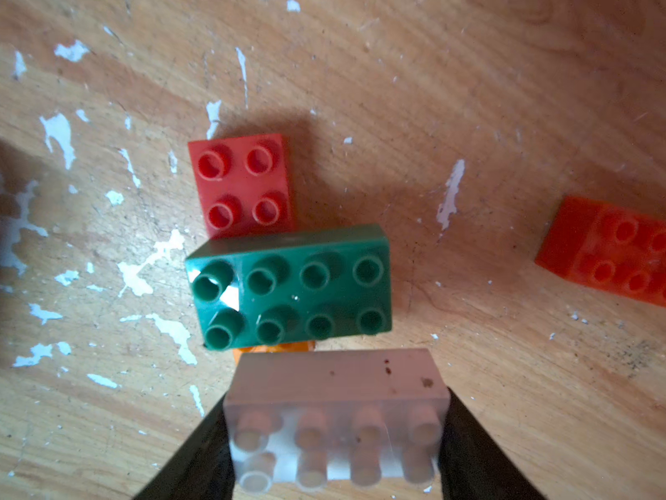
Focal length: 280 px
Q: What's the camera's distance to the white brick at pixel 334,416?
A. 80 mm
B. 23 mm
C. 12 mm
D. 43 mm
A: A. 80 mm
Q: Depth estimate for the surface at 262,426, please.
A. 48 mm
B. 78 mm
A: B. 78 mm
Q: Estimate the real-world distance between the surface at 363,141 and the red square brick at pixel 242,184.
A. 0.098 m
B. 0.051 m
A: B. 0.051 m
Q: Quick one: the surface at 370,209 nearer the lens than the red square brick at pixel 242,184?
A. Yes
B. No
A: B. No
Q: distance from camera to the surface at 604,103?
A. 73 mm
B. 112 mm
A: B. 112 mm
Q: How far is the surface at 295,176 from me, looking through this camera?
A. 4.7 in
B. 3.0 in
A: A. 4.7 in
